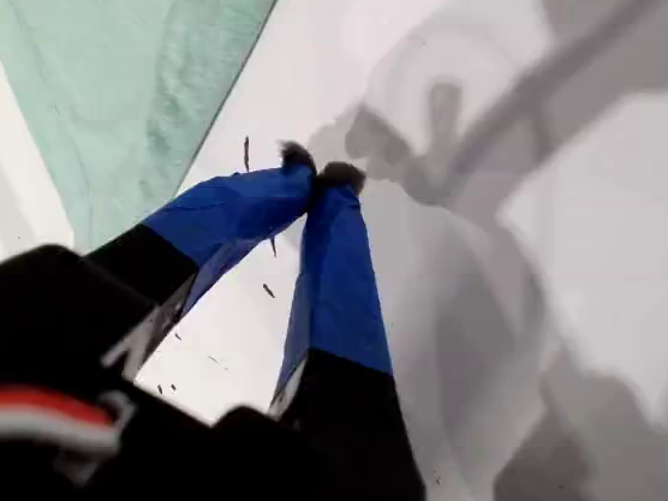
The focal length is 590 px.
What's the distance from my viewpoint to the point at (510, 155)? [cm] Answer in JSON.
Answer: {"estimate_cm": 14.3}
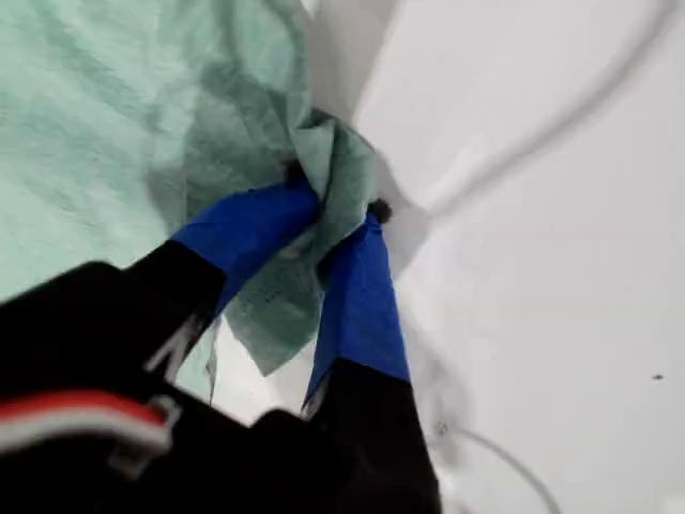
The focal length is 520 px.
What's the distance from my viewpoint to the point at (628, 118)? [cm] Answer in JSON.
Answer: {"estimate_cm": 12.9}
